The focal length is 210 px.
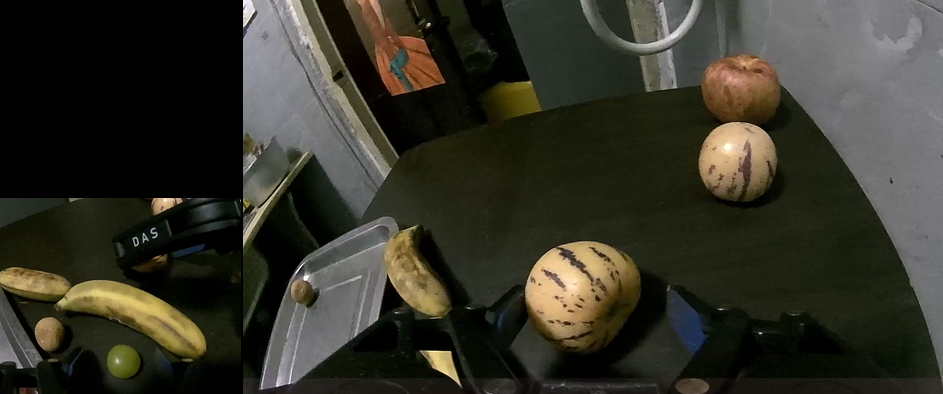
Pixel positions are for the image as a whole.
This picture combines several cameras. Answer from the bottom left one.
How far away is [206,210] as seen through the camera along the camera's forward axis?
0.088 metres

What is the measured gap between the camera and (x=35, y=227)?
0.323 m

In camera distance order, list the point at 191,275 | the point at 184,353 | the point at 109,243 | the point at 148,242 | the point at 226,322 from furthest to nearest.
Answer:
the point at 109,243 → the point at 191,275 → the point at 226,322 → the point at 184,353 → the point at 148,242

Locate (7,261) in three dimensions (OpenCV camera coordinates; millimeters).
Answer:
(-165, -51, 268)

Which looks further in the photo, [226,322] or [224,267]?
[224,267]

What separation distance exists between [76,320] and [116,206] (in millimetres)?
247

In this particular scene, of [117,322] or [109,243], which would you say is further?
[109,243]

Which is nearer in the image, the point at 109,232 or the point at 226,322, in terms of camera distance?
the point at 226,322

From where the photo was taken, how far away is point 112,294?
17.3 cm

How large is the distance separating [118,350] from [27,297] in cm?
13.0

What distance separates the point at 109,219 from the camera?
32.0cm

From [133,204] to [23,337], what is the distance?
299 millimetres

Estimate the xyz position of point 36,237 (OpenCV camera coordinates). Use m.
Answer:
(-0.133, -0.094, 0.302)

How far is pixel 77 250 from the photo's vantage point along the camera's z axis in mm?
270

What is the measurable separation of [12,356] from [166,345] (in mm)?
141

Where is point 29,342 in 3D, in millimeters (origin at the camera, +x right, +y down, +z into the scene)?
(-79, 40, 165)

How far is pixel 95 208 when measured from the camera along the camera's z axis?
0.351 metres

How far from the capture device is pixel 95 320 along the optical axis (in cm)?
19.8

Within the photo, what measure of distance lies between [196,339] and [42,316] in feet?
0.491

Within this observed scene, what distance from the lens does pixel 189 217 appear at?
0.309 feet

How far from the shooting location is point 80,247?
275 mm

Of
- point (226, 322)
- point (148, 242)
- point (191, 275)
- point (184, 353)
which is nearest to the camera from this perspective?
point (148, 242)

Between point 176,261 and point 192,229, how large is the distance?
157 mm
